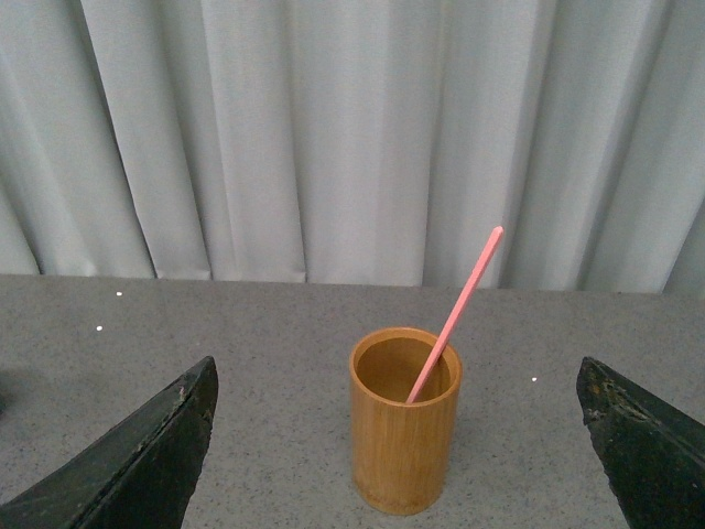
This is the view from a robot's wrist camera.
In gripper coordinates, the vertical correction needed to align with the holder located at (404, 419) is 0.162 m down.
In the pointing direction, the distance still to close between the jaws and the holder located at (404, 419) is 0.127 m.
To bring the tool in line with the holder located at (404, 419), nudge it right.
